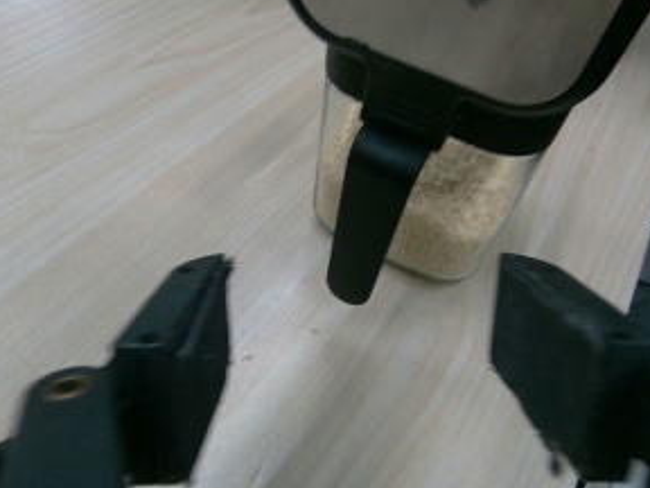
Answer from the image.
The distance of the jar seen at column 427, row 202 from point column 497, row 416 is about 74 millimeters.
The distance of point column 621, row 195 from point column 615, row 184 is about 7 millimeters.
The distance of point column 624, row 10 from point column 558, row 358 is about 65 millimeters.
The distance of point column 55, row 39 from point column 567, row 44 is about 276 millimeters.
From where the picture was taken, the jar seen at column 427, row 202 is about 163 millimeters away.
